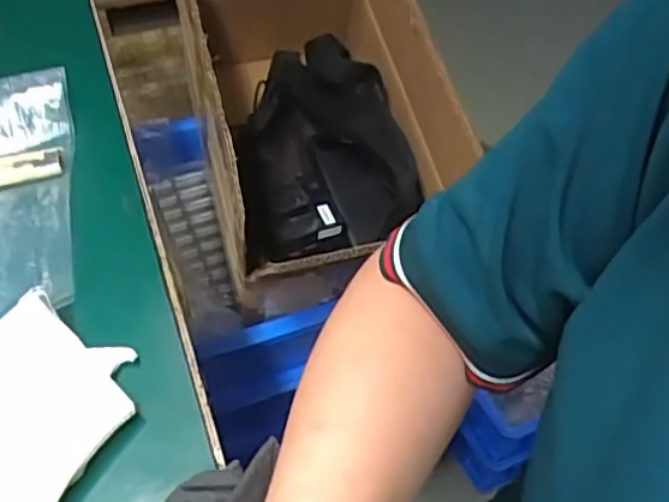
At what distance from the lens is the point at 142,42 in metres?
1.229

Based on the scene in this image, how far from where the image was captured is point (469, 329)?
11.76 inches

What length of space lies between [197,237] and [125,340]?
1.181ft

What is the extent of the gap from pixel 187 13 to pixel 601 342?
1.277 feet

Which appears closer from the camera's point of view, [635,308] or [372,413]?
[635,308]

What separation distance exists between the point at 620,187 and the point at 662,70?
0.039 meters

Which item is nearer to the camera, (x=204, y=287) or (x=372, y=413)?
(x=372, y=413)

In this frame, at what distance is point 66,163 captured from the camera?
0.394m

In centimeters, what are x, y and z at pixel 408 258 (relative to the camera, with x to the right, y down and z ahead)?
(3.4, 0.4, 31.9)

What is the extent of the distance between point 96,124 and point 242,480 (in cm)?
22.2

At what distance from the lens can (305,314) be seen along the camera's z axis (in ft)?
1.990

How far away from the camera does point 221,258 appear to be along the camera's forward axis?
686 mm

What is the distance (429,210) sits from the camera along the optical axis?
1.060 ft

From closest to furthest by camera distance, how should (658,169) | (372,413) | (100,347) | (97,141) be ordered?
(658,169) → (372,413) → (100,347) → (97,141)

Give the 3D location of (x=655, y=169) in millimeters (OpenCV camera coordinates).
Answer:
(100, -25, 219)

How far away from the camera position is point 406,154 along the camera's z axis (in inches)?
25.21

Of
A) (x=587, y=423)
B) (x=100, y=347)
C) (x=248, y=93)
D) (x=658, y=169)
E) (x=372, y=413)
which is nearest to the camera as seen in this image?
(x=658, y=169)

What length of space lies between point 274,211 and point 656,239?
449mm

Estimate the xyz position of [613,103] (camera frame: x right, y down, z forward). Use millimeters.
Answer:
(93, -49, 233)

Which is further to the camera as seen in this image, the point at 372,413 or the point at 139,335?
the point at 139,335

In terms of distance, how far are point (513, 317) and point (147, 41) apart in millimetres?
1091

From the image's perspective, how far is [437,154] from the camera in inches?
34.21

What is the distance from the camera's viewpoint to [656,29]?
0.216 m
